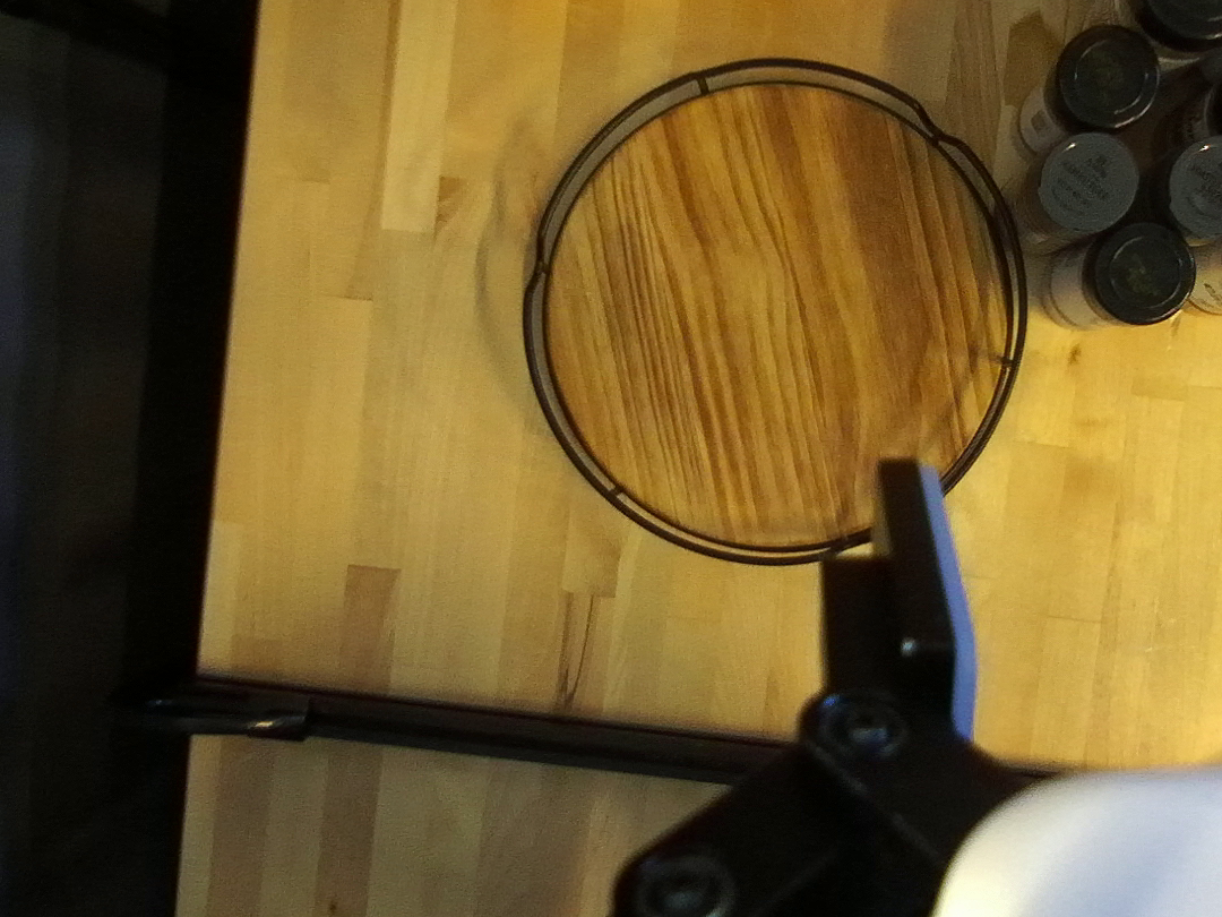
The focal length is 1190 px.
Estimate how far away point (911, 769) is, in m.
0.100
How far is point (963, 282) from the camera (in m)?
0.584
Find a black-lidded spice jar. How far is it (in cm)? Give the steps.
Pixel: (1093, 95)
Edges: (1069, 41), (1097, 130)
Size in pixels = sqrt((1097 - 1069)**2 + (130 - 41)**2) = 93 px
Real size ~ 4.0 cm
Depth = focal length * real size / size in pixels = 1190 * 4.0 / 93 = 51.2 cm
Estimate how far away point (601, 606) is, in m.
0.621
